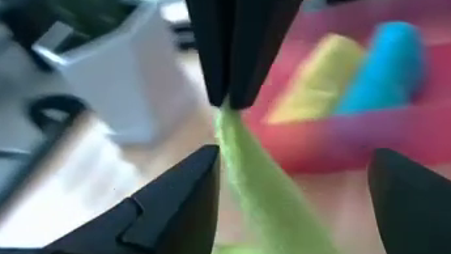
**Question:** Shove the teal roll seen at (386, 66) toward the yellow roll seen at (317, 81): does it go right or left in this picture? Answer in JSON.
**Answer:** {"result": "left"}

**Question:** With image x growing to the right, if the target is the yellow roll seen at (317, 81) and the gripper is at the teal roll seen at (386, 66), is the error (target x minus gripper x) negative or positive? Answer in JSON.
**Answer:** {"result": "negative"}

